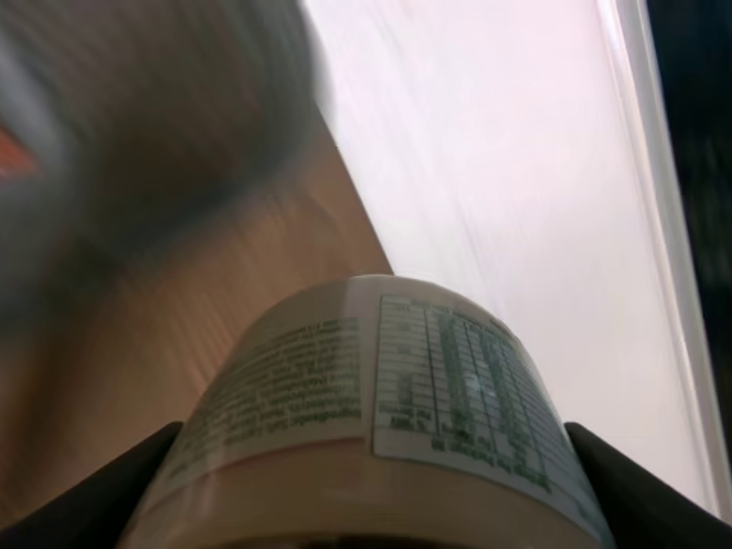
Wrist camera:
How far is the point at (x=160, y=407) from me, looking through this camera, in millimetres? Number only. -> 470
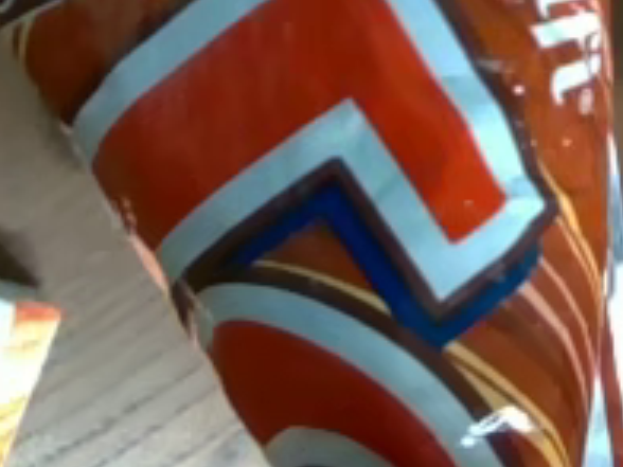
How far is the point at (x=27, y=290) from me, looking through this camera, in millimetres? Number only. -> 255
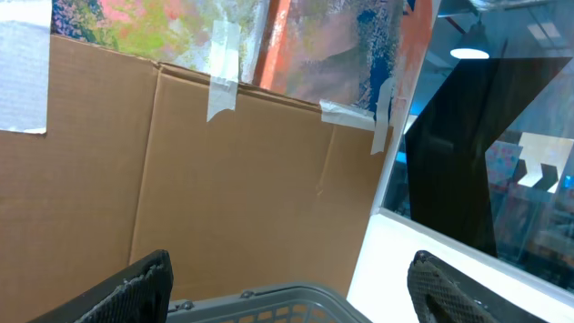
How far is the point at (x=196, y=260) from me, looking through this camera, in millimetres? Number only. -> 535
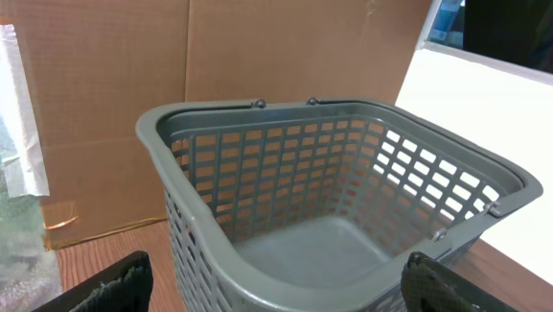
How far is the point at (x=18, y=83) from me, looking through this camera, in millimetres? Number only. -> 358
